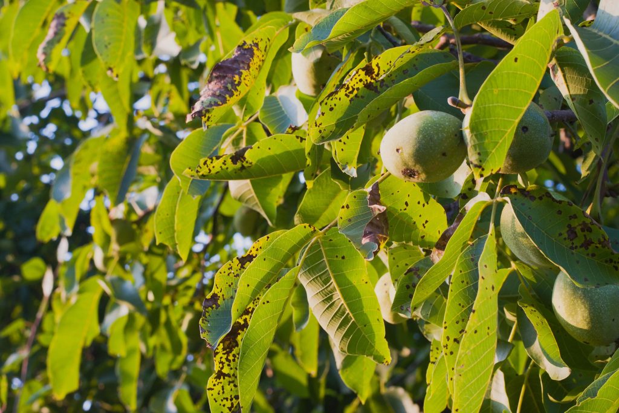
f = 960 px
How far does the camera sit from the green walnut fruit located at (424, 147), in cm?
Close to 57.2 centimetres.

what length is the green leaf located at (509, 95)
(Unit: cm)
It comes to about 9.3 centimetres.

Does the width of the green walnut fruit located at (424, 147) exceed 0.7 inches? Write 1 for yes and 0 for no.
1

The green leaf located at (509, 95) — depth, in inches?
Roughly 19.9 inches.

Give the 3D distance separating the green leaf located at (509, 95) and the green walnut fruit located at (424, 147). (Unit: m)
~0.079 metres

